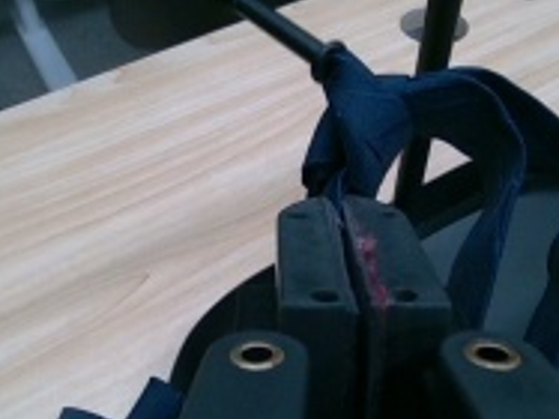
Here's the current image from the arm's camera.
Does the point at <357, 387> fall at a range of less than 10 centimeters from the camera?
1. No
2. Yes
2
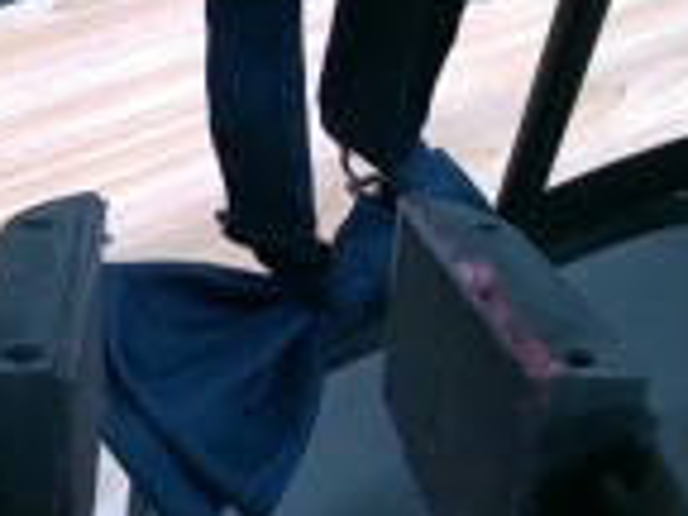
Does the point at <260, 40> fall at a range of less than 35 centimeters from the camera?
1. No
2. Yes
2
